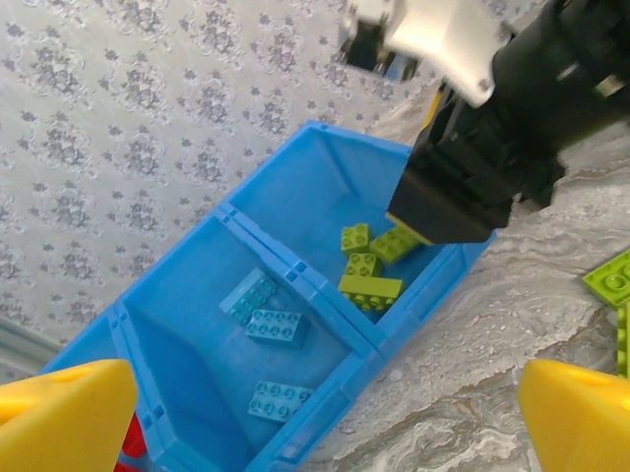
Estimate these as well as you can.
Were the lime brick at 377,294 and the light blue brick at 257,287 swapped, would the camera then see the light blue brick at 257,287 to the right or left of the lime brick at 377,294? Right
If the lime brick at 377,294 tows the light blue brick at 257,287 behind it, which way is the pair heading in the image, right or left? Right
